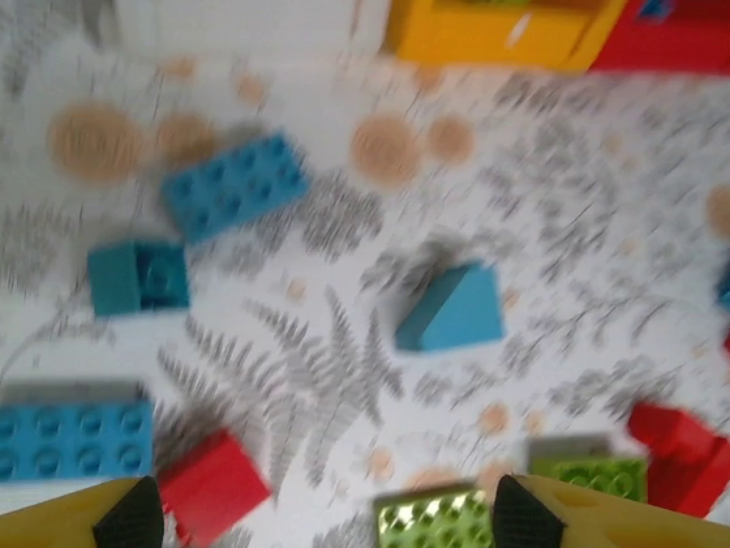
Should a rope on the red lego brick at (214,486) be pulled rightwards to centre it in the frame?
yes
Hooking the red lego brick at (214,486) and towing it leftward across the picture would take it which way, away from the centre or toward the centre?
away from the centre
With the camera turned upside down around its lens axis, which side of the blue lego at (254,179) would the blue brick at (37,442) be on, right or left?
right
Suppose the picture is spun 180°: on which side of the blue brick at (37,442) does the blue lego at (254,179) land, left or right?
left
